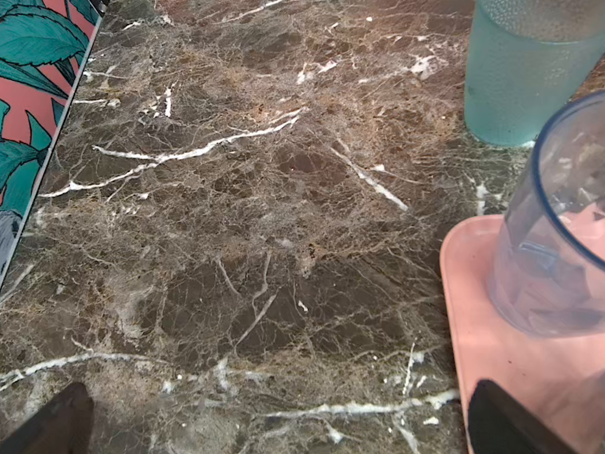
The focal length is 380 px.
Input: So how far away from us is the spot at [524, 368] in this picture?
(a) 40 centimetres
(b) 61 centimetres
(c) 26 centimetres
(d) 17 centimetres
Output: c
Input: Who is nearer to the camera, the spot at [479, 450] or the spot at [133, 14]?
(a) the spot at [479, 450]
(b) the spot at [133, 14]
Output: a
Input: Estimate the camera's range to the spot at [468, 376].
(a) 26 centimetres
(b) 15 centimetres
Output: a
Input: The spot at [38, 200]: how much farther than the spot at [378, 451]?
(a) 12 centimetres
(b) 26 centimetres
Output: a
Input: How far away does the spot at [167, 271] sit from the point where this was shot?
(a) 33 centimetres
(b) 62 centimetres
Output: a
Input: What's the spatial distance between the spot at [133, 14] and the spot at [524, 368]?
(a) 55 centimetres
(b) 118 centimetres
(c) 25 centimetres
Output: a
